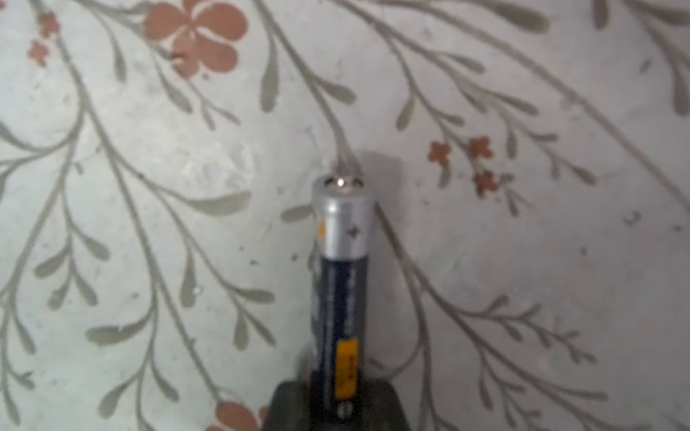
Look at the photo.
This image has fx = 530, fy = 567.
Pixel (679, 98) is at a depth of 0.078 meters.
Judging by eye, pixel (666, 124) is 0.080 meters from the camera.
The image puts pixel (438, 388) at a depth of 0.102 meters.
The z-distance from the camera to pixel (150, 338) is 0.104 meters.
From the viewpoint of this photo, pixel (359, 369) is 0.099 meters away.
The range from the camera to pixel (433, 54) is 0.078 meters.
